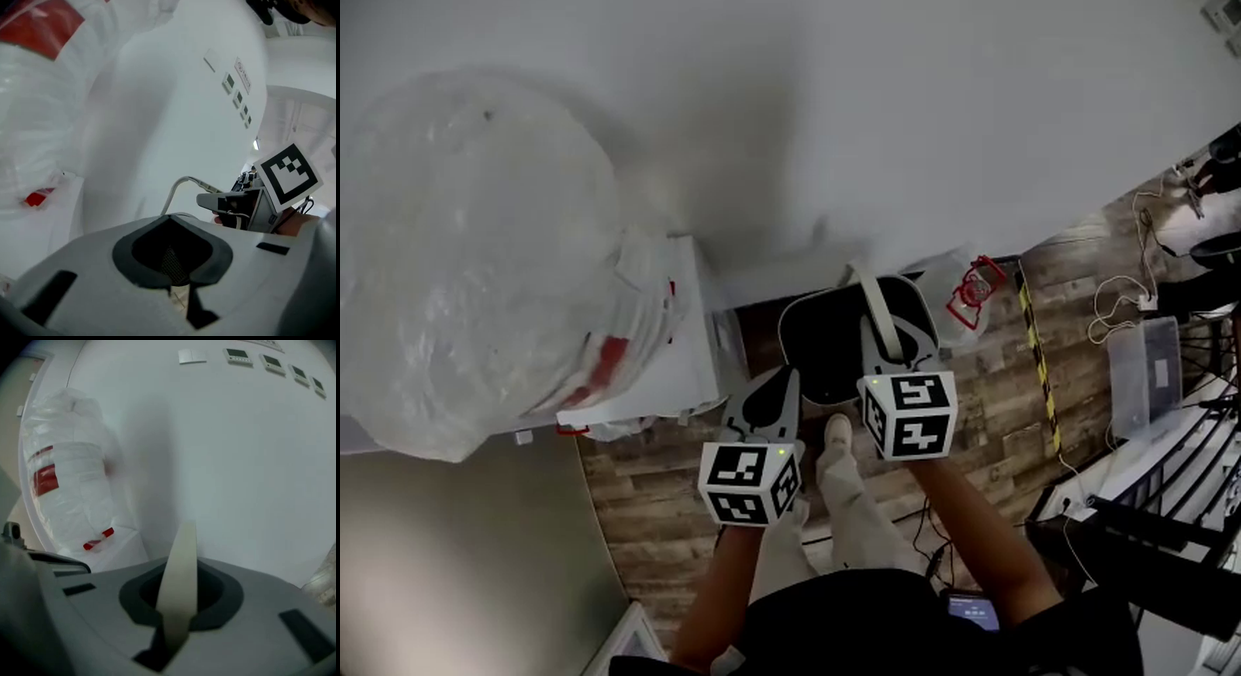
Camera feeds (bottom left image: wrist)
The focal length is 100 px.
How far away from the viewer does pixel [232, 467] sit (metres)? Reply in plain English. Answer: Estimated at 0.218 m.
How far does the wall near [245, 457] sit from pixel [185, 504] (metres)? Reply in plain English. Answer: Roughly 0.217 m.
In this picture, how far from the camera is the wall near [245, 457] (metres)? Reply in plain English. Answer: It's about 0.197 m away.
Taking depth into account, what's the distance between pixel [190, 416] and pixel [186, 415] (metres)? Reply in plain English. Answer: About 0.010 m.
